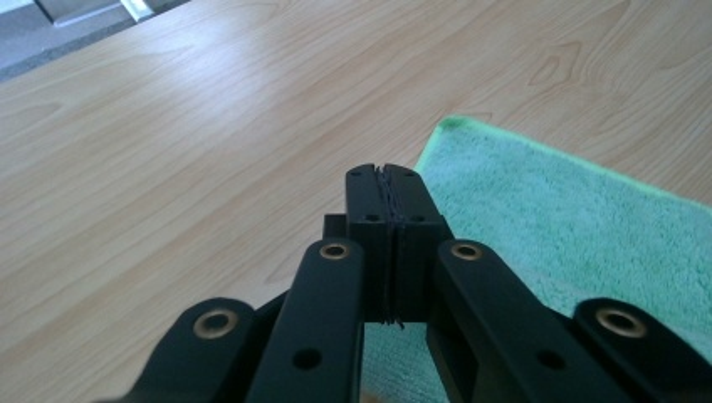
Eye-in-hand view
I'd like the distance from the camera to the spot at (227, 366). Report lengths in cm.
It's 5.3 cm away.
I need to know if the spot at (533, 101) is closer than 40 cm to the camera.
Yes
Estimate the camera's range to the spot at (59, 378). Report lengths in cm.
The depth is 14.2 cm.
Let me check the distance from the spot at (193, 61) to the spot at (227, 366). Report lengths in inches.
Approximately 9.0 in.
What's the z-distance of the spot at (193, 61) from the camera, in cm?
The camera is 23.3 cm from the spot at (193, 61).
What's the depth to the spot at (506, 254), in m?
Approximately 0.170 m.
